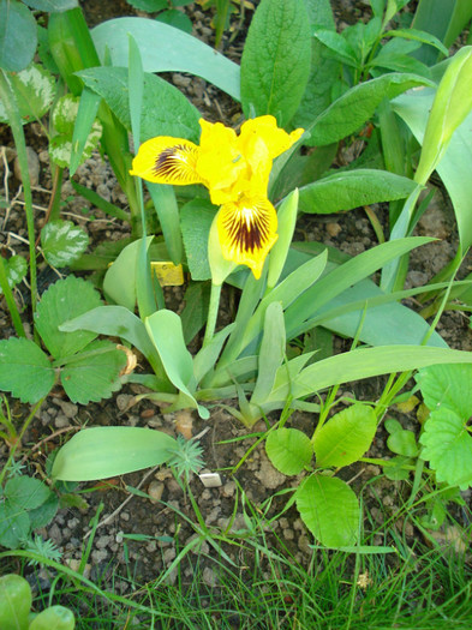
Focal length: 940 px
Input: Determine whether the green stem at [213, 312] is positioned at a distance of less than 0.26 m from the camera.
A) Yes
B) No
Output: B) No
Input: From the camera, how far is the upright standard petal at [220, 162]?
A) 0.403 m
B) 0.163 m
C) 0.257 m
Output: A) 0.403 m
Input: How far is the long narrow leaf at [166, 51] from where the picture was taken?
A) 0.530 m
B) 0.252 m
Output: A) 0.530 m
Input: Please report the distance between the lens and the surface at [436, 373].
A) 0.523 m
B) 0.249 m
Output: A) 0.523 m
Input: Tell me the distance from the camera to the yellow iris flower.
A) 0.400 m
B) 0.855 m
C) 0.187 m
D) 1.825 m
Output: A) 0.400 m
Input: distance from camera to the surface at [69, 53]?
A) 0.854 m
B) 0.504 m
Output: B) 0.504 m
